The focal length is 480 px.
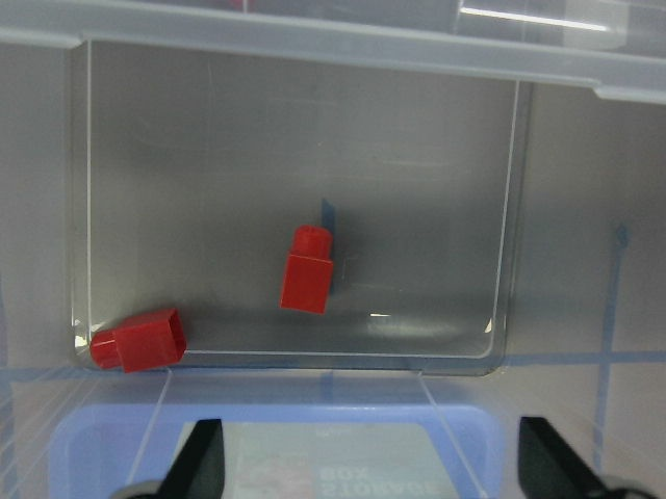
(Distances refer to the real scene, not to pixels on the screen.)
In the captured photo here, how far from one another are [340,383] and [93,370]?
18.0 cm

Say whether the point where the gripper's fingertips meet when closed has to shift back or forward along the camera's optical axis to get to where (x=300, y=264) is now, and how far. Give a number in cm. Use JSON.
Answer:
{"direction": "forward", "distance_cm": 16.3}

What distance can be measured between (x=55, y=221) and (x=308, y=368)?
208 millimetres

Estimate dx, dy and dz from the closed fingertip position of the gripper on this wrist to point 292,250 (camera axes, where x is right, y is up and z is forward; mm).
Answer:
(-43, 58, 173)

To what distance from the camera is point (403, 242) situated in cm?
36.4

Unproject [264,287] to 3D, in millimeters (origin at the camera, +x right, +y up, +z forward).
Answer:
(-54, -28, 356)

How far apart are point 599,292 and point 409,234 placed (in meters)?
0.168

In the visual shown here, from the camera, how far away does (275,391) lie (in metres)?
0.354

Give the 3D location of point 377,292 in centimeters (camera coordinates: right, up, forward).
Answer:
(3.0, -3.3, 36.7)

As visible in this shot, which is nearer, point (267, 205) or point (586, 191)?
point (267, 205)

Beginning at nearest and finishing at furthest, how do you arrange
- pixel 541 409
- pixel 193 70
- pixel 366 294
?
pixel 193 70 < pixel 366 294 < pixel 541 409

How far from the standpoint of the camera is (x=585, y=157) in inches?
14.73

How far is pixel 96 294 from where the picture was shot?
1.118 feet

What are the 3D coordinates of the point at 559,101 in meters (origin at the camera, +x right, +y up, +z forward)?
(0.169, 0.112, 0.365)

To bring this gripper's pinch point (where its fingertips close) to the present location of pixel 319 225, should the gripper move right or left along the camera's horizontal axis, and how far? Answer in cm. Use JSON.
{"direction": "left", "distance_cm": 2.5}

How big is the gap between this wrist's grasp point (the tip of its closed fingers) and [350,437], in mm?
236

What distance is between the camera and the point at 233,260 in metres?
0.350

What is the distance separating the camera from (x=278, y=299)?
1.175 feet

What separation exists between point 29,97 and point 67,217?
8.3 centimetres

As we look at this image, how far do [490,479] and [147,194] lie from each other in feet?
1.102

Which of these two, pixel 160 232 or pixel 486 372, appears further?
pixel 486 372

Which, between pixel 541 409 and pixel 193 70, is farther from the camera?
pixel 541 409

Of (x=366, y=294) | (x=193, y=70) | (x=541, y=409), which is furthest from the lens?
(x=541, y=409)

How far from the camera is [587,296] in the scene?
390 mm

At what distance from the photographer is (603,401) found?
1.326ft

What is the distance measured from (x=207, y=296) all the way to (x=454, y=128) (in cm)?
22.0

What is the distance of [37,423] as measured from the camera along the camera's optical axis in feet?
1.138
